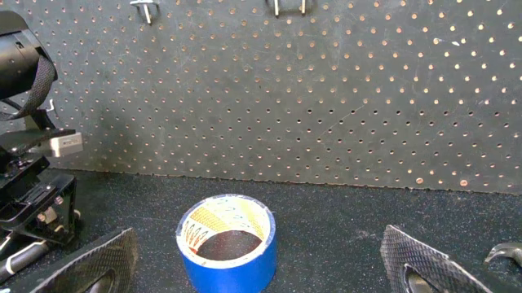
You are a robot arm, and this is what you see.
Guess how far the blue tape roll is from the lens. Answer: 0.22 m
